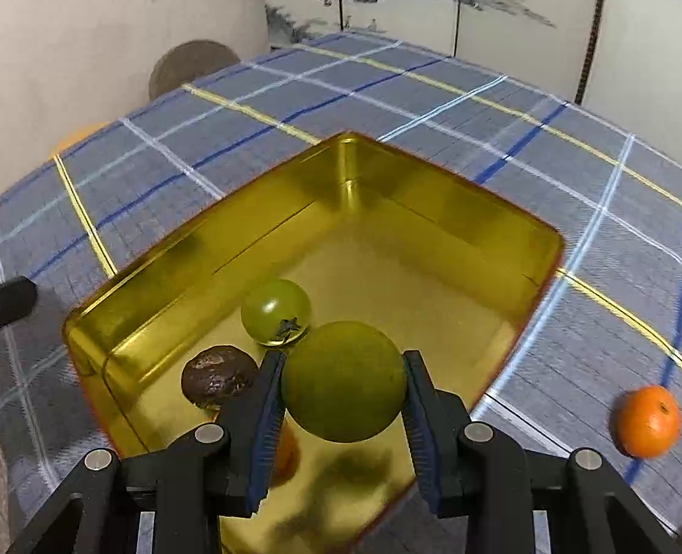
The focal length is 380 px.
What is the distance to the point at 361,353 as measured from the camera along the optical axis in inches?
3.85

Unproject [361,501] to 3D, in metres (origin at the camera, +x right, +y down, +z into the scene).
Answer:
(0.010, 0.105, 0.154)

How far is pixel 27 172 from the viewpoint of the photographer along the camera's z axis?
116.3 cm

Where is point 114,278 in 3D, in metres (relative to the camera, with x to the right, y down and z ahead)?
(-0.125, 0.002, 0.183)

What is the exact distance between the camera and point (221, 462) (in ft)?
0.23

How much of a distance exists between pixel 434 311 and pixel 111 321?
0.633 feet

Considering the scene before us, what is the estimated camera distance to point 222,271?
0.803 ft

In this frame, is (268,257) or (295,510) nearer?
(295,510)

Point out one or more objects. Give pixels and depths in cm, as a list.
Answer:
- mandarin [647,422]: 13.5 cm
- gold tin [220,246]: 23.6 cm
- wrinkled dark brown fruit [216,377]: 16.6 cm
- glossy green tomato [276,311]: 18.9 cm

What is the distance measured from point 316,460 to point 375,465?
0.03 m

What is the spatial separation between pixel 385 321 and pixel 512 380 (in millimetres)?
82

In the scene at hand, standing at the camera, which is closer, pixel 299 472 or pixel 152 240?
pixel 299 472

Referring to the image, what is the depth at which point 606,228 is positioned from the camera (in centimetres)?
26.3

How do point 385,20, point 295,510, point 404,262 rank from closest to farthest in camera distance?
point 295,510, point 404,262, point 385,20

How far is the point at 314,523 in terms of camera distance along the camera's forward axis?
14.8cm

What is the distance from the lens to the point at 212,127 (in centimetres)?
38.6

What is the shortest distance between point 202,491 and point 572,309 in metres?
0.24

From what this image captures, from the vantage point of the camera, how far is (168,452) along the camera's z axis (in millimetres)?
68
